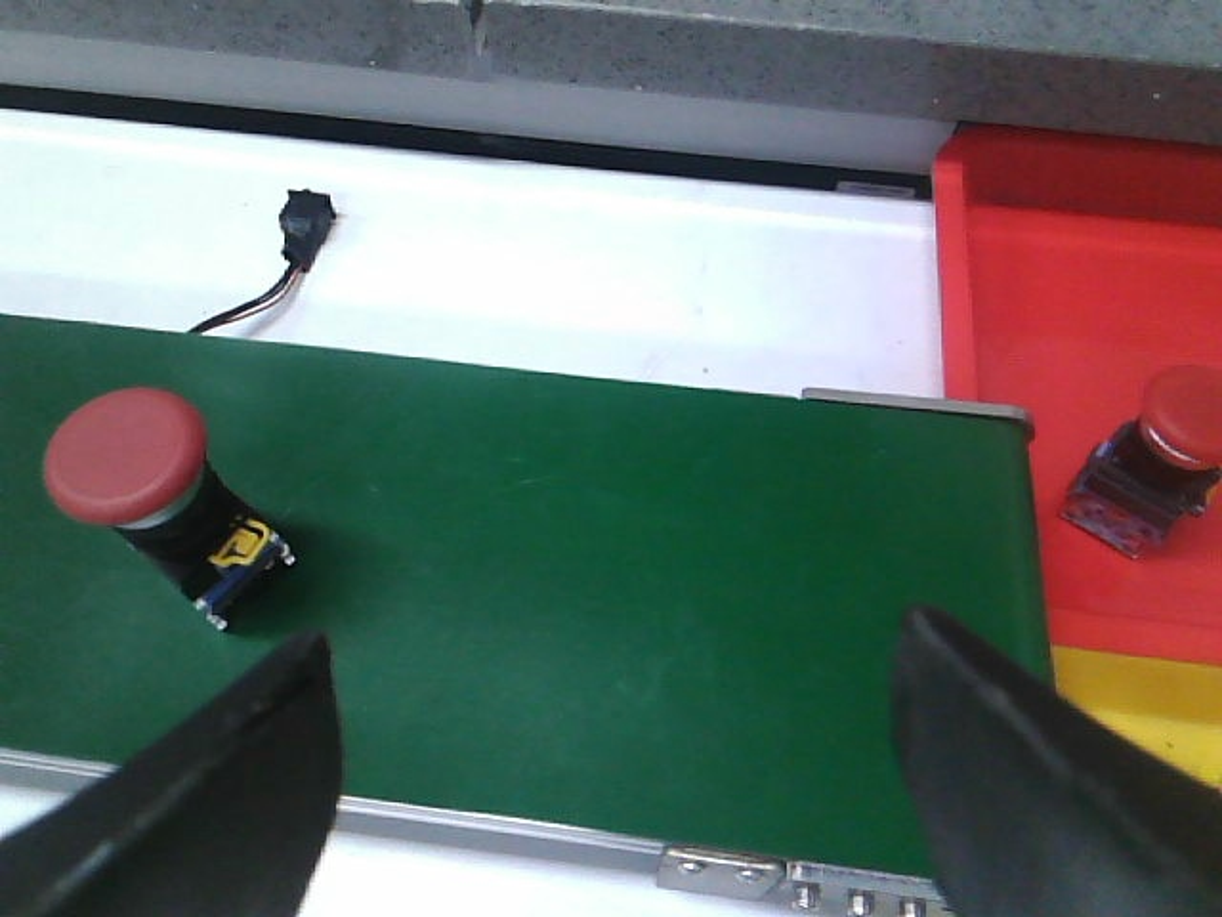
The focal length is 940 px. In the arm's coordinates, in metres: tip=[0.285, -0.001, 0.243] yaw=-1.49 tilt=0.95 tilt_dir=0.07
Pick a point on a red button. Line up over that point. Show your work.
Red button: pixel (125, 453)
Going straight down, the gripper lands at: (625, 899)
Error right in the picture: about -0.120 m
Error up in the picture: about 0.089 m
Picture right, in the arm's axes = (cos(yaw), sin(yaw)) = (cos(-1.49), sin(-1.49)) = (0.081, -0.997)
Picture up, in the arm's axes = (-sin(yaw), cos(yaw)) = (0.997, 0.081)
Move = error right * picture right + error up * picture up = -0.120 * (0.081, -0.997) + 0.089 * (0.997, 0.081) = (0.079, 0.127) m
Target = tip + move = (0.285, -0.001) + (0.079, 0.127) = (0.364, 0.126) m
Distance to move = sqrt(0.079^2 + 0.127^2) = 0.150 m
Already lined up (within 0.02 m)? 0.150 >= 0.02, so no
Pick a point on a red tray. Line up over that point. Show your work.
Red tray: pixel (1079, 243)
Going straight down, the gripper lands at: (625, 899)
Error right in the picture: about 0.224 m
Error up in the picture: about 0.289 m
Picture right, in the arm's axes = (cos(yaw), sin(yaw)) = (cos(-1.49), sin(-1.49)) = (0.081, -0.997)
Picture up, in the arm's axes = (-sin(yaw), cos(yaw)) = (0.997, 0.081)
Move = error right * picture right + error up * picture up = 0.224 * (0.081, -0.997) + 0.289 * (0.997, 0.081) = (0.306, -0.200) m
Target = tip + move = (0.285, -0.001) + (0.306, -0.200) = (0.591, -0.201) m
Distance to move = sqrt(0.306^2 + (-0.200)^2) = 0.366 m
Already lined up (within 0.02 m)? 0.366 >= 0.02, so no
